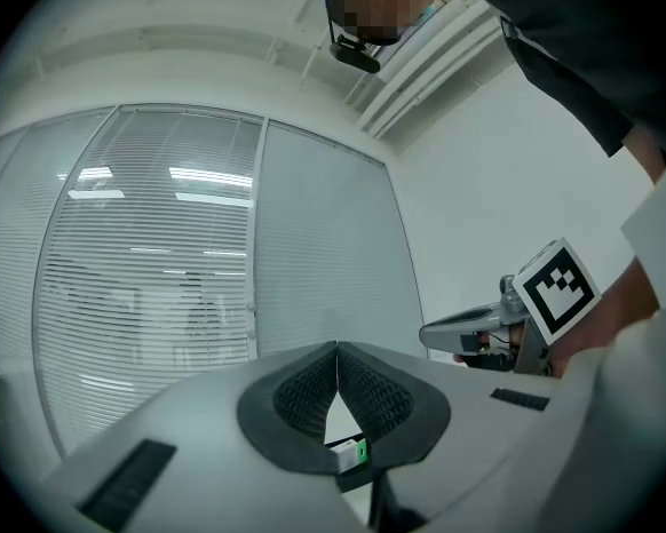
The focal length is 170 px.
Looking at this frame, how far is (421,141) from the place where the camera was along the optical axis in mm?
1206

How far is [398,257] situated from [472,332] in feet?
3.525

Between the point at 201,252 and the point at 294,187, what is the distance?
1.863 feet

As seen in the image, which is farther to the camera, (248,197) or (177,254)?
(248,197)

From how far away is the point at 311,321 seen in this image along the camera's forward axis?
0.751m

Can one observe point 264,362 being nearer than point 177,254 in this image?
Yes

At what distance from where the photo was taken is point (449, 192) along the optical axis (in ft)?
3.425

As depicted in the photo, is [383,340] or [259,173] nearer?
[259,173]

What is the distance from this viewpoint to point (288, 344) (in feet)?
2.221

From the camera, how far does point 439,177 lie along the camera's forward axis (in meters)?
1.097

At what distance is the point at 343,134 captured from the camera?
1225 millimetres

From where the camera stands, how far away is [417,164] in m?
1.262

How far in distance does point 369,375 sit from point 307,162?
1.142 meters

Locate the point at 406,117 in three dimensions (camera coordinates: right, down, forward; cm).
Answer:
(74.0, -150.4, 132.4)

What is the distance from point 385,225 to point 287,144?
33.15 inches

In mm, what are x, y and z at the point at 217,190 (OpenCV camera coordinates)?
(-533, -350, 675)

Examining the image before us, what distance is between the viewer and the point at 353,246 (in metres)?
0.973

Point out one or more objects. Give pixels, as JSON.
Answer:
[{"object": "package", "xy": [353, 453]}]
